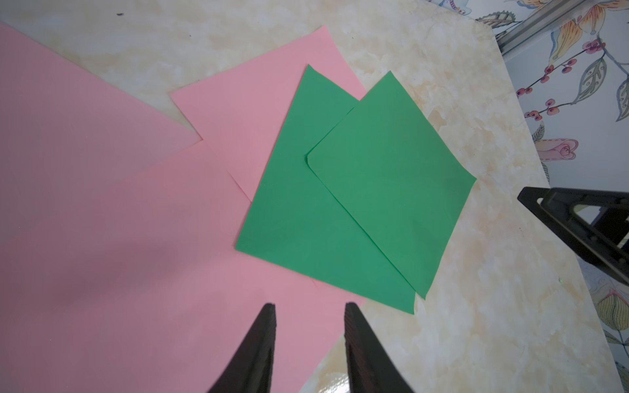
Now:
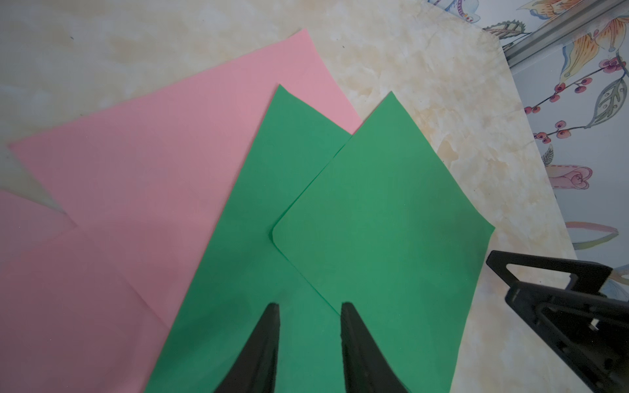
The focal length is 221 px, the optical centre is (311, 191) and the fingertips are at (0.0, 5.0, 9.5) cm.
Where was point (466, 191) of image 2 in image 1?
[453, 150]
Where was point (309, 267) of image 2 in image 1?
[331, 183]
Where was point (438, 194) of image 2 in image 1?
[427, 148]
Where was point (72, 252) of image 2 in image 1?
[201, 154]
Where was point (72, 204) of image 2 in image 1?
[199, 129]
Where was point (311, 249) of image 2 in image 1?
[332, 172]
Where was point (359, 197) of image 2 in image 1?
[365, 143]
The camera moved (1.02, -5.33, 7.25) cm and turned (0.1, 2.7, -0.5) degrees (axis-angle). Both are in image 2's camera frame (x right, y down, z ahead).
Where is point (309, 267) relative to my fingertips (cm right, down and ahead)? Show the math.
Same point in image 1: (331, 183)
Lens distortion: small
Corrected for the turn = (331, 183) rotated by (-0.1, -2.7, 0.5) degrees = (321, 184)
Disparity in y = 184 − 267 = -83 px
Pixels from centre = 184 − 191 = -7 px
Depth = (focal length × move down − pixels from centre × move ahead) ÷ disparity = (221 × (-5.33) − (-7) × 7.25) ÷ (-83) = (-1177.93 − (-50.75)) ÷ (-83) = -1127.18 ÷ (-83) = 13.6 cm
Right of the camera ≈ -0.1 cm
Down from the camera ≈ 4.4 cm
Offset = (right, down, depth) − fingertips = (-0.1, 4.4, 13.6) − (0.0, 5.0, 9.5) = (-0.1, -0.6, 4.1) cm
Would closing now pinch that exact spot? no
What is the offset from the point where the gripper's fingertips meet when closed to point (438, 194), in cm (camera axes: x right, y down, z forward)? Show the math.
Same point in image 1: (427, 148)
Lens distortion: small, but non-square pixels can throw off triangulation
Depth by eye ≈ 22.6 cm
Right of the camera = (x − centre x) × depth ÷ focal length = (438 − 311) × 22.6 ÷ 221 = 13.0 cm
Down from the camera = (y − centre y) × depth ÷ focal length = (194 − 191) × 22.6 ÷ 221 = 0.3 cm
Offset = (right, down, depth) − fingertips = (13.0, 0.3, 22.6) − (0.0, 5.0, 9.5) = (13.0, -4.7, 13.1) cm
Would closing now pinch that exact spot? no
